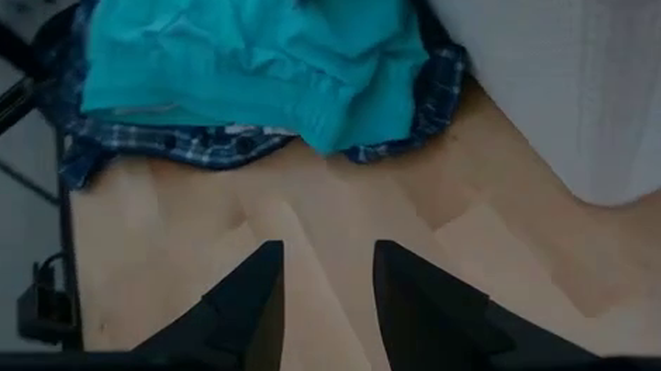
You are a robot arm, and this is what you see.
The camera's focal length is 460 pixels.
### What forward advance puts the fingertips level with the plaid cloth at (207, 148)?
~36.6 centimeters

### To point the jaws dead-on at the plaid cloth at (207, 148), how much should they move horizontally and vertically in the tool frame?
Left: 9.3 centimeters, then down: 8.2 centimeters

